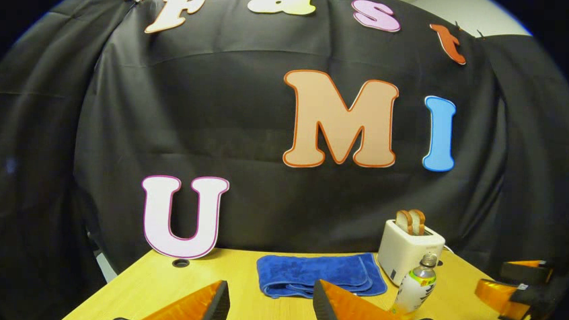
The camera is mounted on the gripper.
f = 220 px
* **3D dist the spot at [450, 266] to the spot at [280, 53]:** 36.4 in
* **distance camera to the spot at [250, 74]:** 22.6 in
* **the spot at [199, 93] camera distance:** 23.0 in
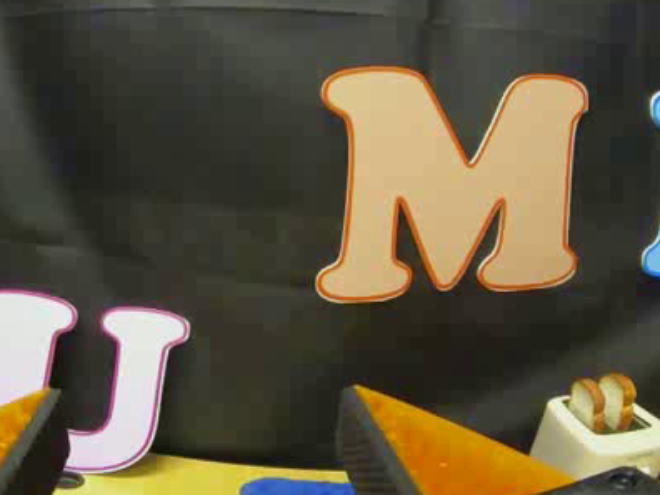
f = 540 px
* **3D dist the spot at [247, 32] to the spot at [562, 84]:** 15.8 in
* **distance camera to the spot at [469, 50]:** 23.6 in
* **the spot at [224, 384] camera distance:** 26.3 in
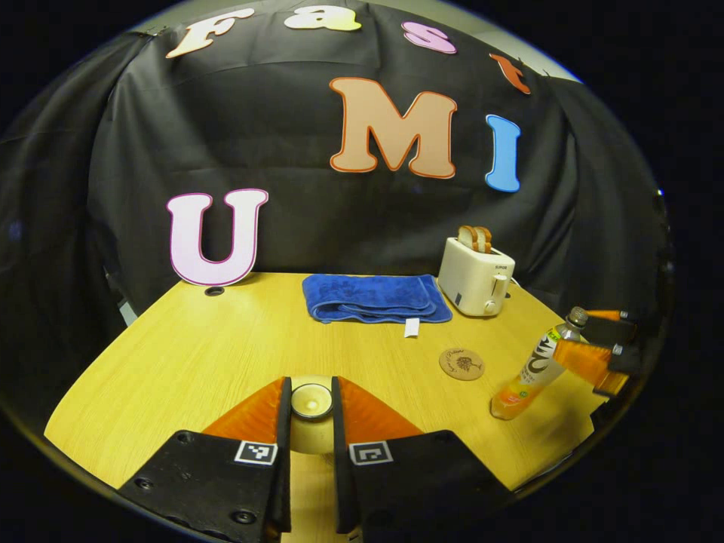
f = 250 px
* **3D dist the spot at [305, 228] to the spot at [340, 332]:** 12.7 in
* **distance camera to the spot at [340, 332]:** 17.4 in
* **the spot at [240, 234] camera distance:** 22.4 in
